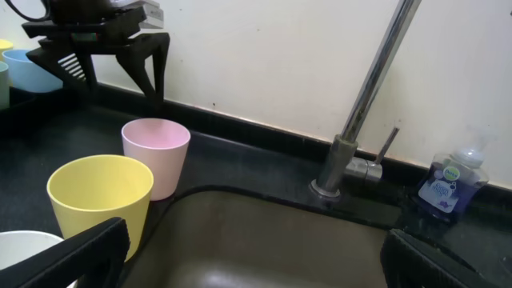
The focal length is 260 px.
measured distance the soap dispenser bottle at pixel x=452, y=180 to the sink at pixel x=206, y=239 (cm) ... 40.2
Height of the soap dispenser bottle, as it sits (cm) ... 11.4
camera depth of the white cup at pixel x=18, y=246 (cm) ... 23.0
